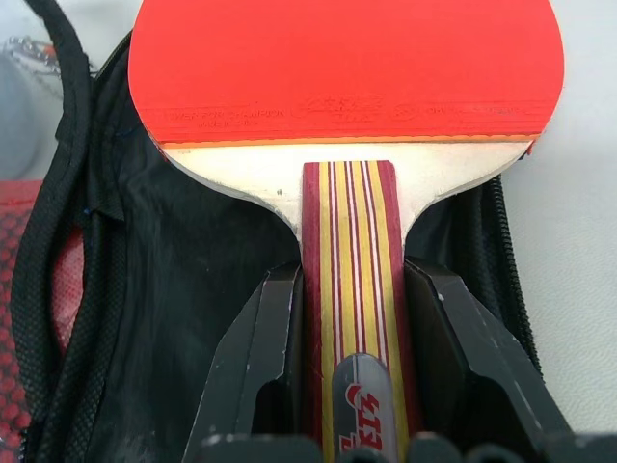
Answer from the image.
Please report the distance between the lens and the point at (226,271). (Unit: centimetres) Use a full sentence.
From the viewpoint of this photo, the point at (226,271) is 12.4 cm away.
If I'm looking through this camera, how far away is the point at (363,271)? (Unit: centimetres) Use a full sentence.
The range from the camera to the point at (363,271) is 8.3 cm.
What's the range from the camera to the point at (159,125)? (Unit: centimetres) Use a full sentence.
The estimated depth of the point at (159,125) from the camera is 10.7 cm.
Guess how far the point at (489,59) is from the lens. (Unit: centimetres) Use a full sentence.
The photo places the point at (489,59) at a depth of 11.3 cm.
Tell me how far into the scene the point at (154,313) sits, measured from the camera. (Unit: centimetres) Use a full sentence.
The distance between the lens and the point at (154,313) is 11.9 cm.
